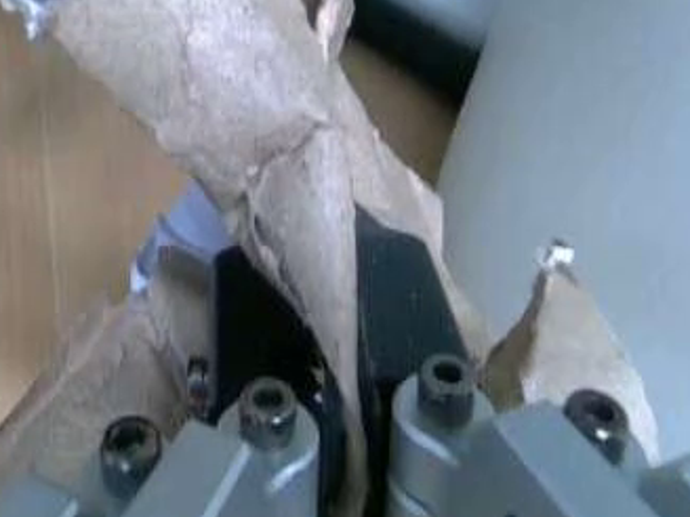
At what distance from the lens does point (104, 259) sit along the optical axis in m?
0.483

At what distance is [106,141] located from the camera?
545 millimetres

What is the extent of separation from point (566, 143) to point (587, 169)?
0.042ft

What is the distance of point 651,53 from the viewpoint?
178mm

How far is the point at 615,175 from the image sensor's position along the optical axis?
18.9 cm

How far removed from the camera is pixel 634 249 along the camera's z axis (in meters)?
0.182

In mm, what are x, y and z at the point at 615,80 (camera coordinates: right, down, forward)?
(71, -36, 192)

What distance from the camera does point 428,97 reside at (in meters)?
0.699

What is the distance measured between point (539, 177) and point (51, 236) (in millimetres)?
379

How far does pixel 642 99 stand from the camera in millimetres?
180

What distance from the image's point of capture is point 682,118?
6.64 inches

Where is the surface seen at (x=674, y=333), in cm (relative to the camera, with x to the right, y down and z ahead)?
(7.5, 1.3, 17.2)

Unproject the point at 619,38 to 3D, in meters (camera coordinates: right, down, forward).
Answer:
(0.072, -0.044, 0.191)

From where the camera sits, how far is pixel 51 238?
0.477m
